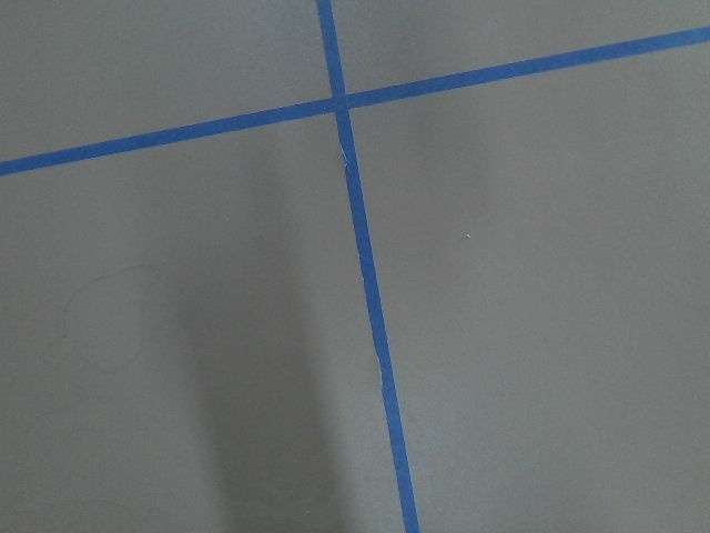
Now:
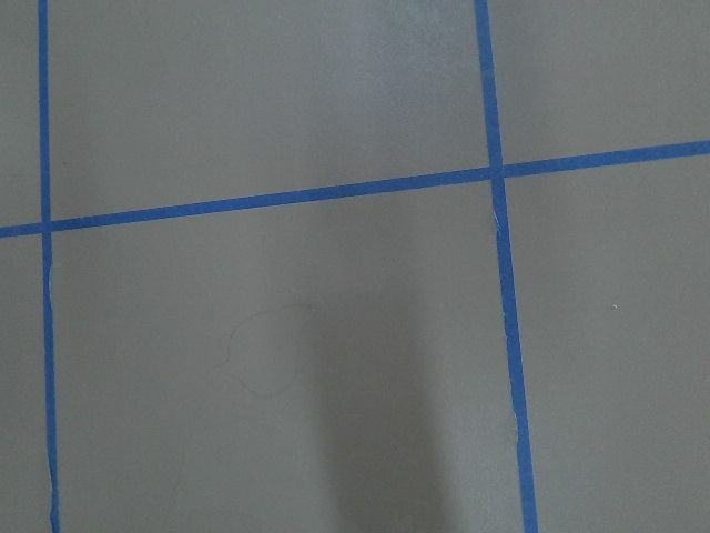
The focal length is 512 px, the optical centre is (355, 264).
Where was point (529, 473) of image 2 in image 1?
[397, 415]
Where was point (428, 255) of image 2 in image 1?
[276, 199]
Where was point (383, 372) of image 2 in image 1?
[238, 329]
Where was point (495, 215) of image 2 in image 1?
[342, 150]
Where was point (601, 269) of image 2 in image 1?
[453, 198]
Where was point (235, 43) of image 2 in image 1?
out of view
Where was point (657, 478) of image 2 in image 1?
[519, 403]
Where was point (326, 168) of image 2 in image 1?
[155, 109]
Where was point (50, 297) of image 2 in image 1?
out of view
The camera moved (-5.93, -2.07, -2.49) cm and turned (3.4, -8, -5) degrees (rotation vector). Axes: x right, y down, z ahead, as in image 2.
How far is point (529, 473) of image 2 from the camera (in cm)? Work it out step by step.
Same point in image 1: (397, 415)
Lens distortion: small
With the camera's turn undone = (397, 415) rotated by (-3.4, 8, 5) degrees = (456, 459)
Parallax in x = 456 - 529 = -73 px
Pixels from centre = 456 - 355 = 101 px
Depth = (focal length · move right - pixels from centre · move ahead) / parallax = (512 · (-5.93) - 101 · (-2.49)) / (-73) = (-3036.16 - (-251.49)) / (-73) = -2784.67 / (-73) = 38.1 cm
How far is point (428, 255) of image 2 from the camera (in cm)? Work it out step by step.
Same point in image 1: (276, 199)
Lens distortion: small
With the camera's turn undone = (276, 199) rotated by (-3.4, 8, 5) degrees = (353, 227)
Parallax in x = 353 - 428 = -75 px
Pixels from centre = 353 - 355 = -2 px
Depth = (focal length · move right - pixels from centre · move ahead) / parallax = (512 · (-5.93) - (-2) · (-2.49)) / (-75) = (-3036.16 - 4.98) / (-75) = -3041.14 / (-75) = 40.5 cm
